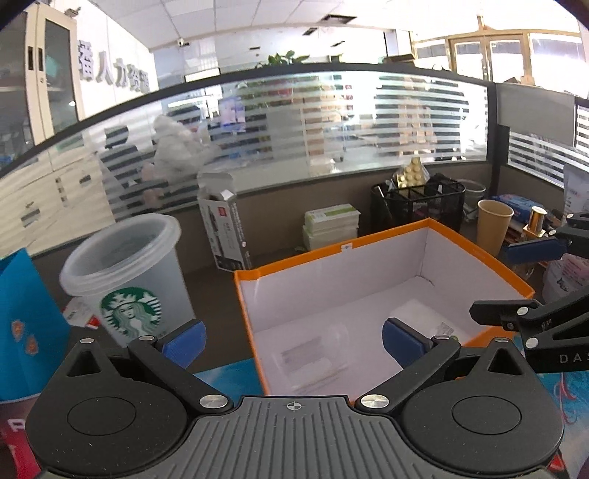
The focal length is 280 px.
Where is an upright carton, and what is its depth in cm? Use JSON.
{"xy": [224, 224], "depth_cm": 43.6}
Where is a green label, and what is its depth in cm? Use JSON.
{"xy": [423, 320], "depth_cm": 31.5}
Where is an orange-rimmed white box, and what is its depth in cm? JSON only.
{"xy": [371, 239], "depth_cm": 34.9}
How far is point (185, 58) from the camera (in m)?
3.51
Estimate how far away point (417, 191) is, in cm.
51.0
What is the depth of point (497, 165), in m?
0.57
